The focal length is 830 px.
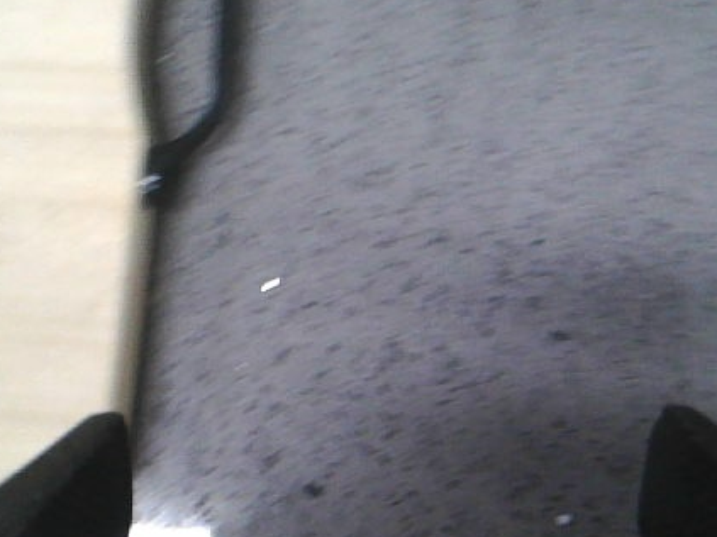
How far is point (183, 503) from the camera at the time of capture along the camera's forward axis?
9.03 inches

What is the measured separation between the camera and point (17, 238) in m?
0.23

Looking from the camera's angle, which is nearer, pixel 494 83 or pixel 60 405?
pixel 60 405

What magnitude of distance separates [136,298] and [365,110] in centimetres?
8.7

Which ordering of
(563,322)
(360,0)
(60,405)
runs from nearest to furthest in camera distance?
(60,405), (563,322), (360,0)

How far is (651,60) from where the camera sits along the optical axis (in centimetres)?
25.5

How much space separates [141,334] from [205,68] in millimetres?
84

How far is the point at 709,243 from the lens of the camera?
0.24m

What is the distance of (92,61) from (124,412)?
99mm

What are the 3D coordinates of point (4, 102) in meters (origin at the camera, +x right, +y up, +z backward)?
(-0.099, 0.046, -0.237)

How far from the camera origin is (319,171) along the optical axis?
25.0 cm

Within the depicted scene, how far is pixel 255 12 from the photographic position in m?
0.26

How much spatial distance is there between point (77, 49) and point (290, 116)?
63mm

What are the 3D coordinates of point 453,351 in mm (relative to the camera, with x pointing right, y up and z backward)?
(27, -24, -238)

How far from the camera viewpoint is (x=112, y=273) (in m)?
0.23

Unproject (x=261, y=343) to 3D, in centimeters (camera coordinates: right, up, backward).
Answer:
(-2.7, -2.1, -23.9)

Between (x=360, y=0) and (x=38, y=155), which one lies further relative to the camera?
(x=360, y=0)

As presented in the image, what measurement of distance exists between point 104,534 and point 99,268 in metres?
0.13

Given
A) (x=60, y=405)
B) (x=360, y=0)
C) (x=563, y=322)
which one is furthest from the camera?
(x=360, y=0)

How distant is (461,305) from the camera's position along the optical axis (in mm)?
240

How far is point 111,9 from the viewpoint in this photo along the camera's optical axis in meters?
0.24

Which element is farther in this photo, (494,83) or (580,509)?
(494,83)
